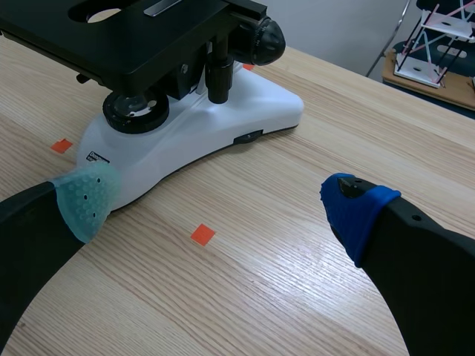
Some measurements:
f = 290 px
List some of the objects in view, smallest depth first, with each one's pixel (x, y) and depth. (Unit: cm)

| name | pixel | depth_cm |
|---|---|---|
| orange tape square | [202, 234] | 30.9 |
| orange tape square | [61, 146] | 35.7 |

